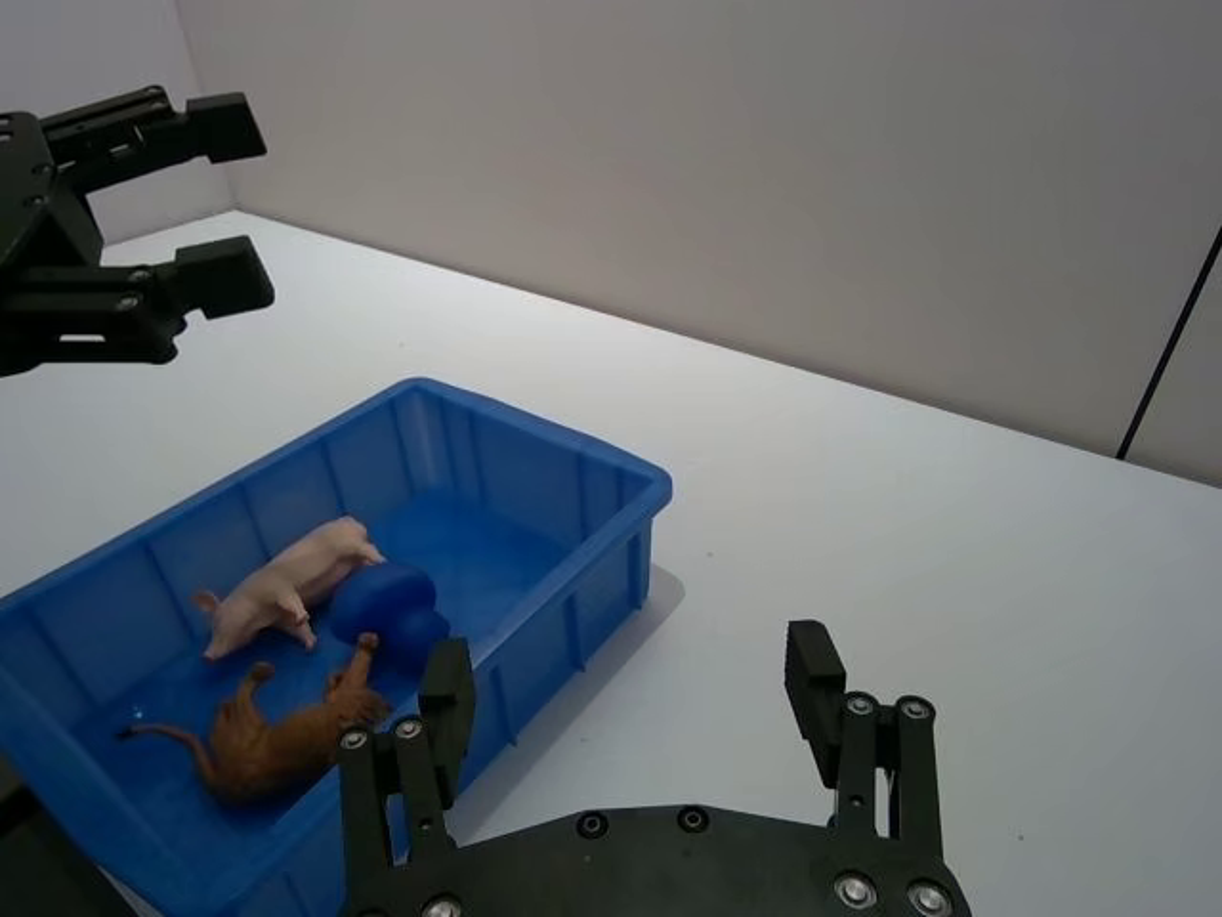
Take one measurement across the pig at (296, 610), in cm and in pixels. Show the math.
True span ≈ 4.3 cm
Endpoints: (269, 563), (314, 642)
Apparent span = √((314 − 269)² + (642 − 563)²) = 91 px
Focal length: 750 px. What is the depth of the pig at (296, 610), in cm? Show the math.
Distance from the camera = focal length × true span ÷ apparent span = 750 × 4.3 ÷ 91 = 35.4 cm
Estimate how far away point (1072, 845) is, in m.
0.275
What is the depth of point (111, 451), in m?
0.497
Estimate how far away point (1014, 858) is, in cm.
27.2
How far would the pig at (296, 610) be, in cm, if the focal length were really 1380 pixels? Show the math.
Distance from the camera = focal length × true span ÷ apparent span = 1380 × 4.3 ÷ 91 = 65.2 cm
